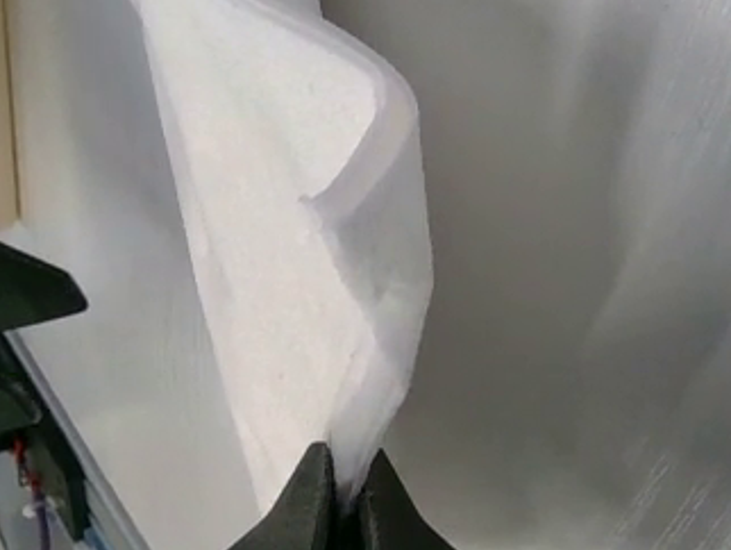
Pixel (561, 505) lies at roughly 0.144 metres from the camera.
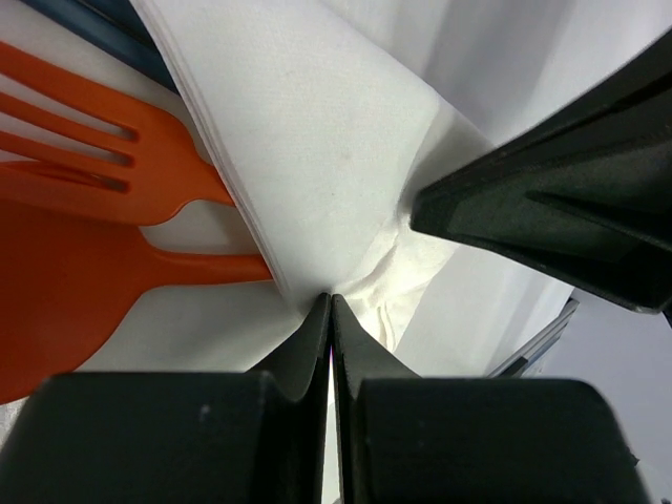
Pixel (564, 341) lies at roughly 0.699 metres from the camera.
